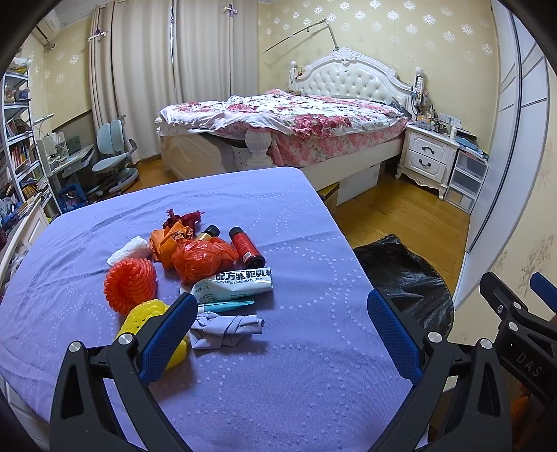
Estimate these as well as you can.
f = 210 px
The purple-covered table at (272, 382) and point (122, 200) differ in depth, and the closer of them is the purple-covered table at (272, 382).
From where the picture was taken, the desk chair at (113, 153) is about 175.3 centimetres away.
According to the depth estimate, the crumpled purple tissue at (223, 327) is 16.5 centimetres from the camera.
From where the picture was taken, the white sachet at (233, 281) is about 20.5 centimetres away.
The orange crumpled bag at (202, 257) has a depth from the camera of 19.6 centimetres.
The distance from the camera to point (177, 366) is 15.1 centimetres.
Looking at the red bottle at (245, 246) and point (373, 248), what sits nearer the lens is the red bottle at (245, 246).
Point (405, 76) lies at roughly 150.2 centimetres from the camera.
